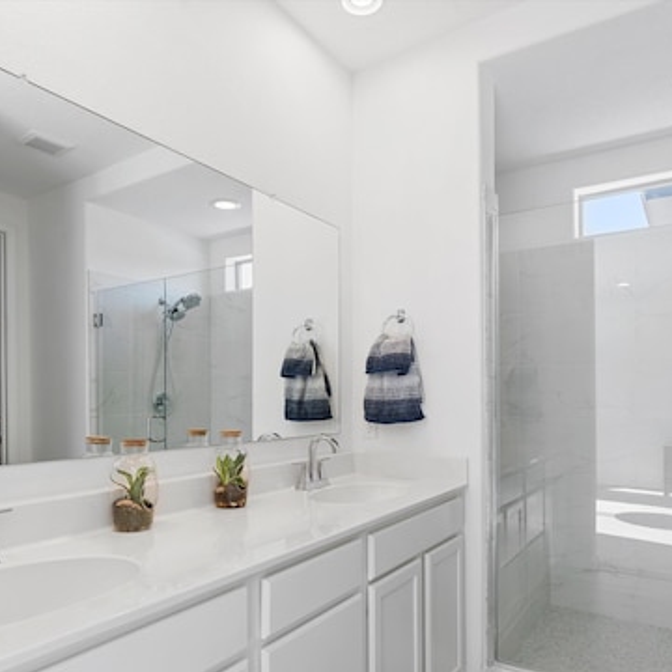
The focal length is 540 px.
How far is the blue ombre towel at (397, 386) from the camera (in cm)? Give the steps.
Edges: (408, 337), (408, 423)
Physical span ≈ 35.2 cm
Span in pixels = 423 − 337 = 86 px
Depth = focal length × physical span ÷ span in pixels = 540 × 35.2 ÷ 86 = 221.0 cm
